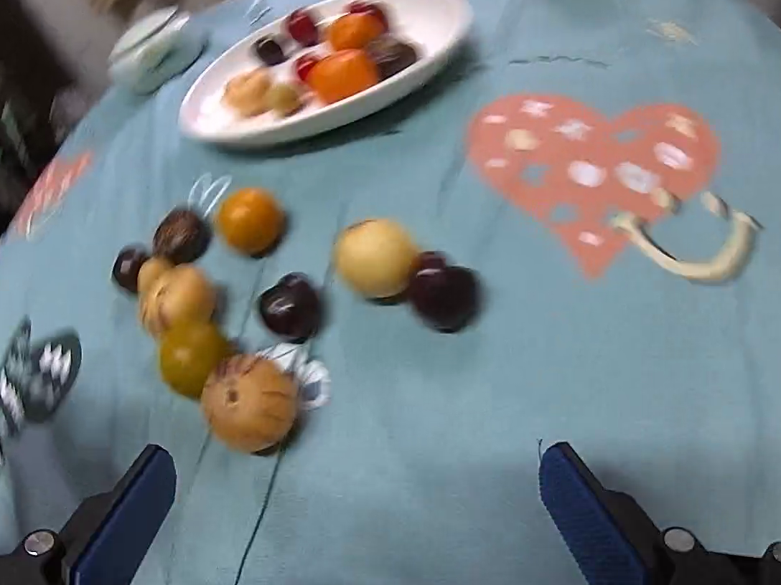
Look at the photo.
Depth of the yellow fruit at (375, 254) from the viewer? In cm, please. Around 18.5 cm.
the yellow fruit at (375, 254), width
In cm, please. Something like 3.6 cm.
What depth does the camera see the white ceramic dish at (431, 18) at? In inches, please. Around 12.4 in.
